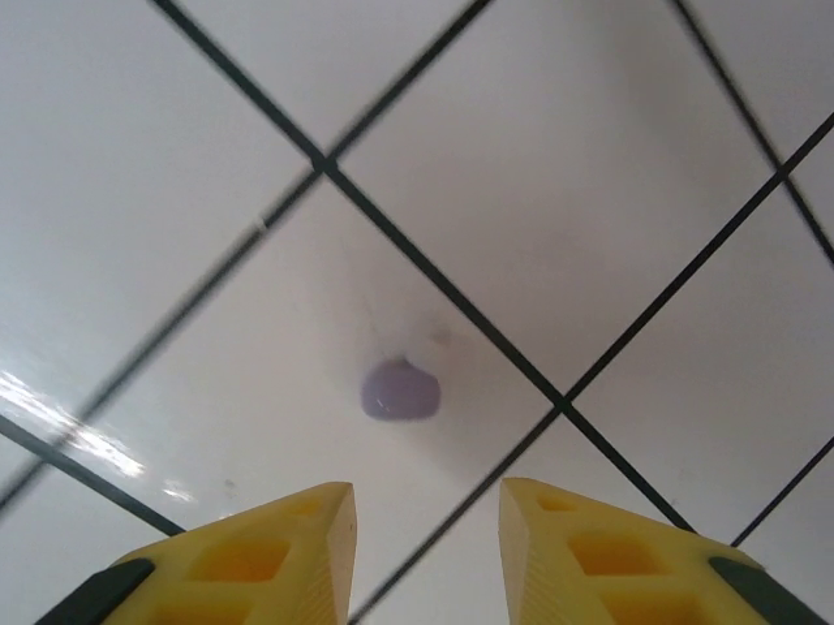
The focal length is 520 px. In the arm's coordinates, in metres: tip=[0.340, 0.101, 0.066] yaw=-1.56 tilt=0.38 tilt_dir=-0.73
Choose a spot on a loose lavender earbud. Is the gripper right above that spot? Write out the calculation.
Loose lavender earbud: at (402, 388)
Spot straight below the gripper: (375, 405)
Offset right in the image ≈ 0.008 m
Offset up in the image ≈ 0.004 m
Image right, in the arm's axes = (cos(yaw), sin(yaw)) = (cos(-1.56), sin(-1.56)) = (0.011, -1.000)
Image up, in the arm's axes = (-sin(yaw), cos(yaw)) = (1.000, 0.011)
Move = offset right · image right + offset up · image up = 0.008 · (0.011, -1.000) + 0.004 · (1.000, 0.011) = (0.004, -0.008) m
New position = tip + move = (0.340, 0.101) + (0.004, -0.008) = (0.344, 0.093) m
Distance to move = √(0.004² + (-0.008)²) = 0.009 m
Lined up (within 0.02 m)? 0.009 < 0.02, so yes
